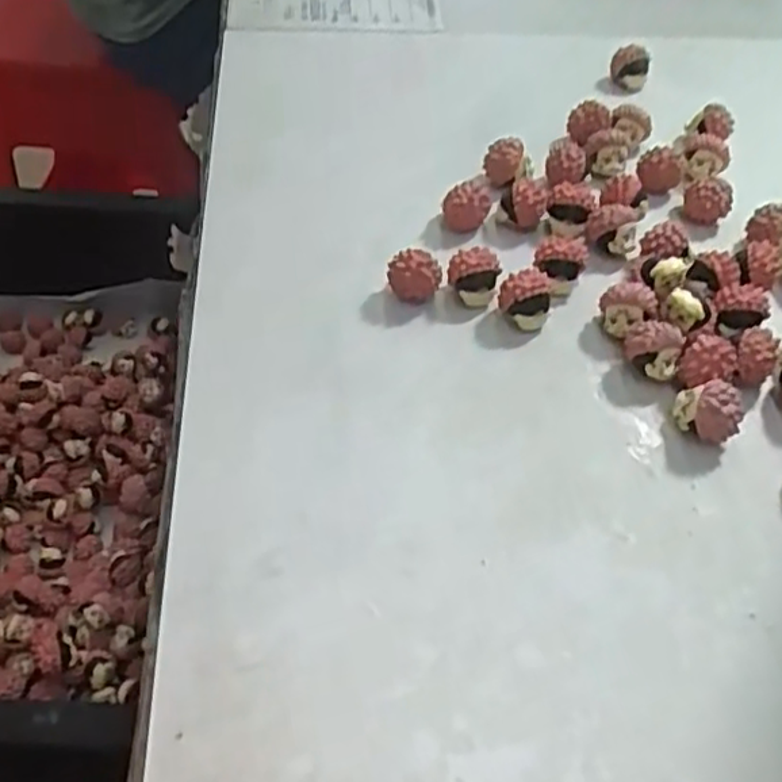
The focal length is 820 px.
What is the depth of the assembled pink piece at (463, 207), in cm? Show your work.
Edges: (466, 181), (466, 233)
Real span ≈ 2.2 cm
Apparent span = 233 - 181 = 52 px
Depth = focal length * real span / apparent span = 820 * 2.2 / 52 = 34.7 cm
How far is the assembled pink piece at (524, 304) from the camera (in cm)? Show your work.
Edges: (526, 268), (526, 332)
Real span ≈ 2.4 cm
Apparent span = 332 - 268 = 64 px
Depth = focal length * real span / apparent span = 820 * 2.4 / 64 = 30.8 cm
